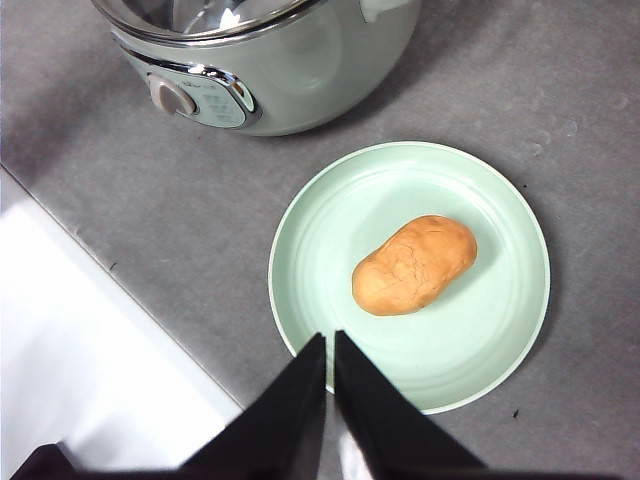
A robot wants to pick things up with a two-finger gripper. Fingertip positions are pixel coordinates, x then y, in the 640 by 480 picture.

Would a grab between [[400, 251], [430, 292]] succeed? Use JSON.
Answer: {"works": false, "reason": "too_narrow"}

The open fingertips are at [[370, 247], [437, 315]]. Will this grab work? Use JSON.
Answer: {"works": true}

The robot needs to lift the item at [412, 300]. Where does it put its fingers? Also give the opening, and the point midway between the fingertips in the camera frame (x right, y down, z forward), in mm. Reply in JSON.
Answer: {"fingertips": [[384, 232], [448, 313]], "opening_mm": 74, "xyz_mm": [62, 24, 324]}

